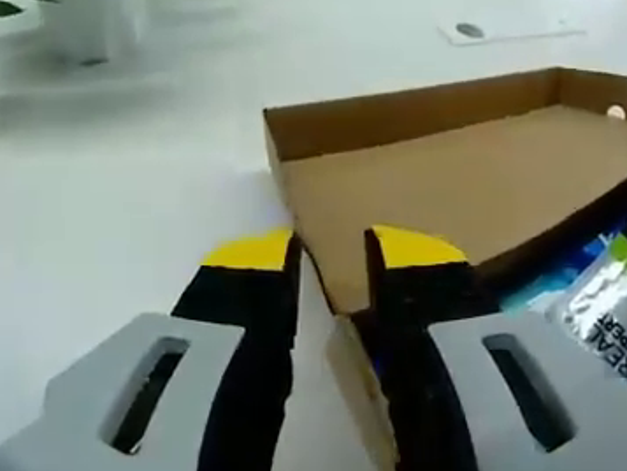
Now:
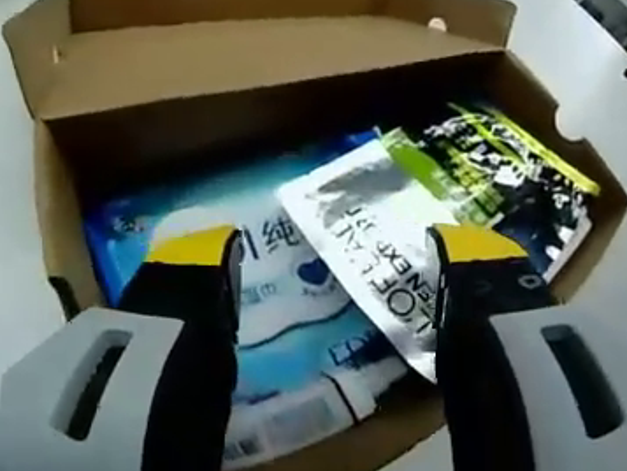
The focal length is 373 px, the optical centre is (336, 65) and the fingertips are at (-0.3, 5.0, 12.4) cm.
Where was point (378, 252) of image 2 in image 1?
[622, 346]
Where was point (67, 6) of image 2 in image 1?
[271, 138]
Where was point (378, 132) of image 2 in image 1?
[604, 240]
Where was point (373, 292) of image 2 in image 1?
[621, 377]
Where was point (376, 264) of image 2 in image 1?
[621, 356]
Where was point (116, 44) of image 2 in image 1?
[327, 175]
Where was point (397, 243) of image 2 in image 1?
out of view
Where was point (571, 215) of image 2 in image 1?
out of view
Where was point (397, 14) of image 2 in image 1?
[571, 102]
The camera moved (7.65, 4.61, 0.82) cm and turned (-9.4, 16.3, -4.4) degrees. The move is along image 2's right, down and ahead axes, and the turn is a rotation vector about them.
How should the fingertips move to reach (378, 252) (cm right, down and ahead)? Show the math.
Match in image 1: (622, 346)
Lens distortion: too large to triangulate
Estimated depth ≈ 14.7 cm
Right of the camera ≈ 1.8 cm
Down from the camera ≈ 8.1 cm
From the fingertips = (right, down, depth) - fingertips = (1.8, 8.1, 14.7) - (-0.3, 5.0, 12.4) = (2.1, 3.1, 2.3) cm
Between the fingers? no
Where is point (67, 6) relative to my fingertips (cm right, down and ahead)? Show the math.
Match in image 1: (271, 138)
Lens distortion: too large to triangulate
Estimated depth ≈ 21.1 cm
Right of the camera ≈ -19.0 cm
Down from the camera ≈ -4.2 cm
From the fingertips = (right, down, depth) - fingertips = (-19.0, -4.2, 21.1) - (-0.3, 5.0, 12.4) = (-18.7, -9.2, 8.7) cm
Between the fingers? no
